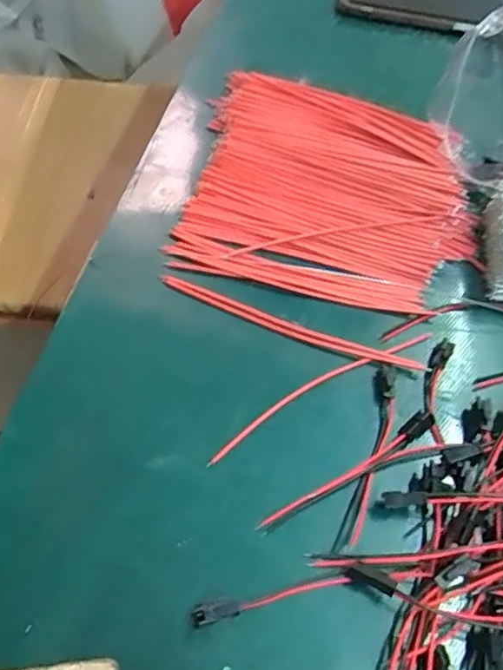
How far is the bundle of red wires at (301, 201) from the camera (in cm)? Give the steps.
Edges: (206, 164), (476, 260)
Real size ≈ 16.8 cm
Apparent size = √((476 - 206)² + (260 - 164)²) = 287 px
Focal length ≈ 630 px
Distance from the camera = focal length · real size / apparent size = 630 · 16.8 / 287 = 36.9 cm
